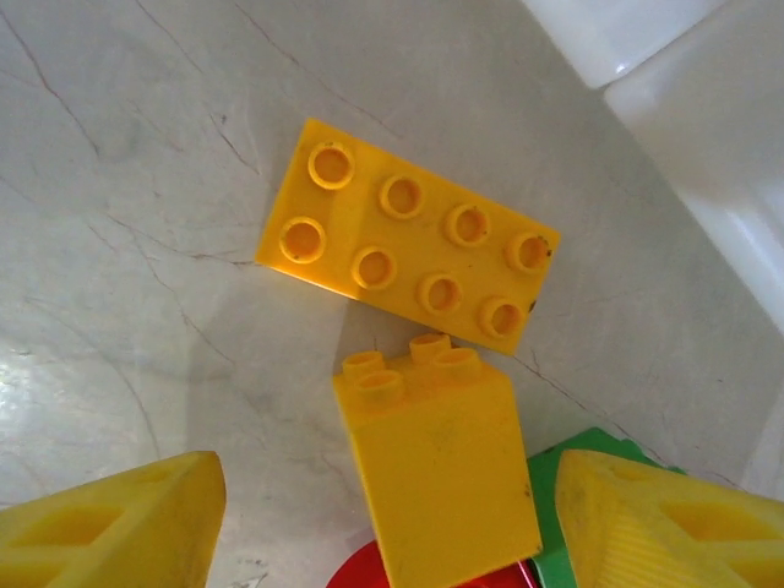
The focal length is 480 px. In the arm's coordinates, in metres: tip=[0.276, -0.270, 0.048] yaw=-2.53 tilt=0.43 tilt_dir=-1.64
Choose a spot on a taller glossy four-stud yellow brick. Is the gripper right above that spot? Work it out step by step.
Taller glossy four-stud yellow brick: pixel (441, 479)
Where the gripper would land: (389, 477)
Gap right in the image ≈ 0.008 m
Gap up in the image ≈ 0.001 m
Image right, in the arm's axes = (cos(yaw), sin(yaw)) = (cos(-2.53), sin(-2.53)) = (-0.819, -0.574)
Image up, in the arm's axes = (-sin(yaw), cos(yaw)) = (0.574, -0.819)
Move = gap right * image right + gap up * image up = 0.008 * (-0.819, -0.574) + 0.001 * (0.574, -0.819) = (-0.006, -0.005) m
New position = tip + move = (0.276, -0.270) + (-0.006, -0.005) = (0.270, -0.275) m
Length of the move = sqrt((-0.006)^2 + (-0.005)^2) = 0.008 m
Lined up (within 0.02 m)? 0.008 < 0.02, so yes
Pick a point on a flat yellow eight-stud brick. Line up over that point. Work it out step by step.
Flat yellow eight-stud brick: pixel (410, 251)
Where the gripper would land: (389, 477)
Gap right in the image ≈ 0.010 m
Gap up in the image ≈ 0.043 m
Image right, in the arm's axes = (cos(yaw), sin(yaw)) = (cos(-2.53), sin(-2.53)) = (-0.819, -0.574)
Image up, in the arm's axes = (-sin(yaw), cos(yaw)) = (0.574, -0.819)
Move = gap right * image right + gap up * image up = 0.010 * (-0.819, -0.574) + 0.043 * (0.574, -0.819) = (0.016, -0.041) m
New position = tip + move = (0.276, -0.270) + (0.016, -0.041) = (0.292, -0.311) m
Length of the move = sqrt(0.016^2 + (-0.041)^2) = 0.044 m
Lined up before the move (within 0.02 m)? 0.044 >= 0.02, so no
